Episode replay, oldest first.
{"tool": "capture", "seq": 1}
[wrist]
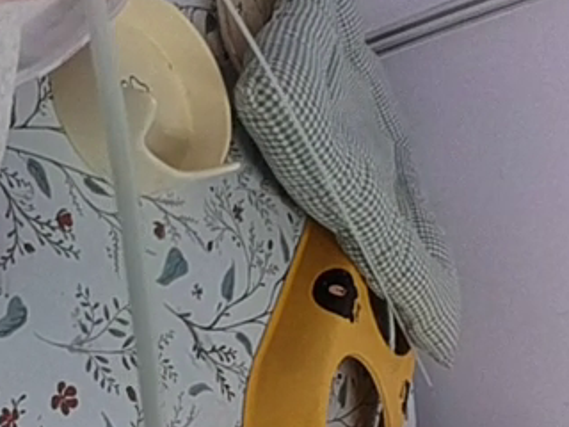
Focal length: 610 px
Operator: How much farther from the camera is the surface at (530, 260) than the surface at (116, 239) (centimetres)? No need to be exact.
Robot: 40 cm
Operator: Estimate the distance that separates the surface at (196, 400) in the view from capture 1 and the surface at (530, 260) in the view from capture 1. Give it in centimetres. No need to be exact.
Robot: 53 cm
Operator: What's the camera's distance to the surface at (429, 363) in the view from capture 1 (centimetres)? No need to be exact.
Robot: 77 cm
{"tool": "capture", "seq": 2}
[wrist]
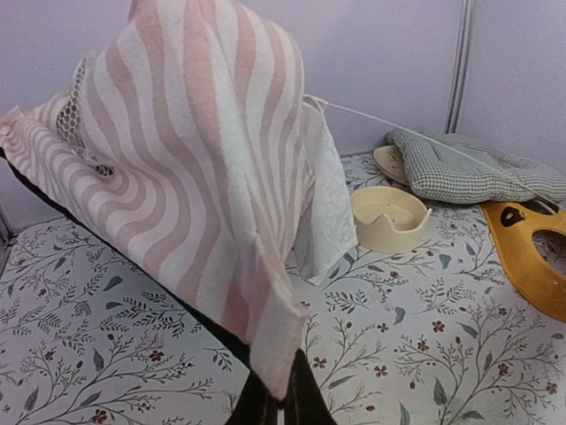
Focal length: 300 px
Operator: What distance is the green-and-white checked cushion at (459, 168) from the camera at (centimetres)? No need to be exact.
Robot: 45 cm
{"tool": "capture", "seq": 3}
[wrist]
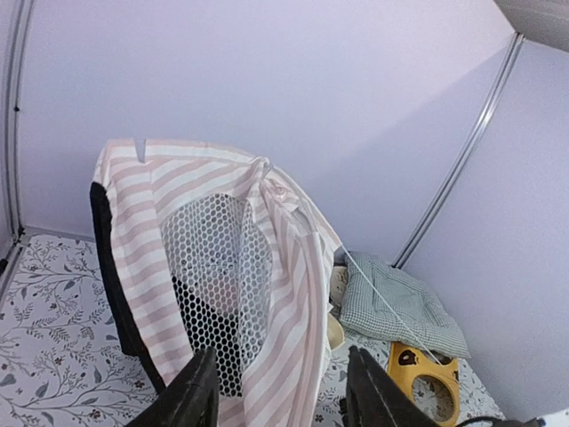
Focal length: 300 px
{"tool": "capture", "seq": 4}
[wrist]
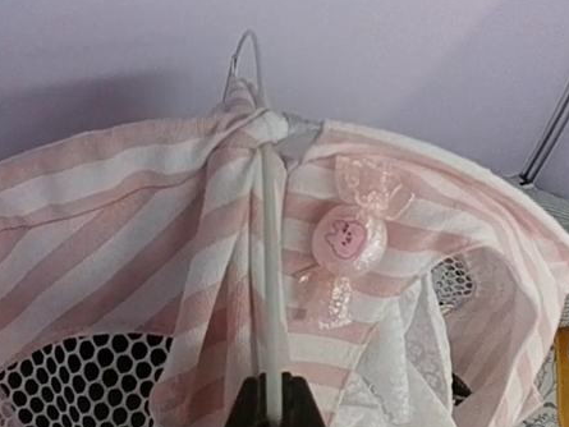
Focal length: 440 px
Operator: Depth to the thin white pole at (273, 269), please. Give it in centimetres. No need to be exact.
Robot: 11 cm
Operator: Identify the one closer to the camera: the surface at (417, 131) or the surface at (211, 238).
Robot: the surface at (211, 238)
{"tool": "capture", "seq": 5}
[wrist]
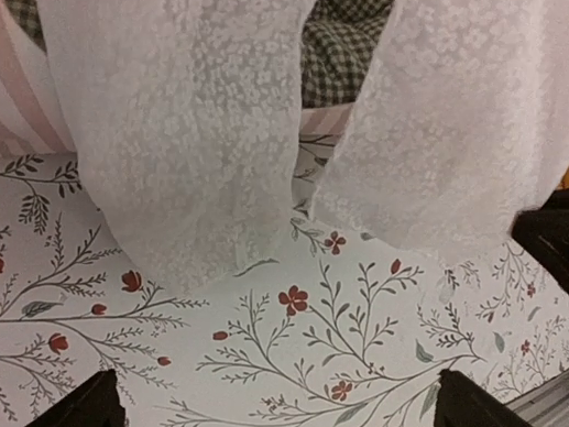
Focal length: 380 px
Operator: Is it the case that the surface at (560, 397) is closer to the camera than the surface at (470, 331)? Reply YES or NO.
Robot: NO
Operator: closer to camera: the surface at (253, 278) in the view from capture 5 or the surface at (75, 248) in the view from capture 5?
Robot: the surface at (75, 248) in the view from capture 5
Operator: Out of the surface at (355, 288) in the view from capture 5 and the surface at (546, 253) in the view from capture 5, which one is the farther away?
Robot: the surface at (355, 288) in the view from capture 5
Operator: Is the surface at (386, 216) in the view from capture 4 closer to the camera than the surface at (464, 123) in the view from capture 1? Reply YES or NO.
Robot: YES
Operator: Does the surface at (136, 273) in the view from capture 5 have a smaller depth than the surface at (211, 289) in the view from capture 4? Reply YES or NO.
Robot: NO
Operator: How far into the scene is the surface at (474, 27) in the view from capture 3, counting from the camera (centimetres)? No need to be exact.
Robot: 62 cm
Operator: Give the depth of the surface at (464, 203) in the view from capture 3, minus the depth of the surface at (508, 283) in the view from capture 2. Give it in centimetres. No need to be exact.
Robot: 53 cm
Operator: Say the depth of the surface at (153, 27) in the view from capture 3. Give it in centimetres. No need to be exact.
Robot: 44 cm
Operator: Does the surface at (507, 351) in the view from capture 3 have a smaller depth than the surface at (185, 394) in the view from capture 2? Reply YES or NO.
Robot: NO
